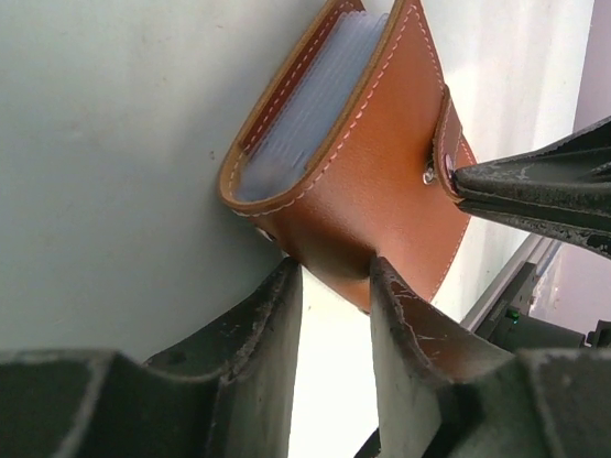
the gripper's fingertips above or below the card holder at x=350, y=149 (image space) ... below
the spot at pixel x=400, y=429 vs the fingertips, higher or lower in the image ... lower
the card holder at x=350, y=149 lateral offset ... 0.5cm to the right
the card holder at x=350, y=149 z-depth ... 11.3cm
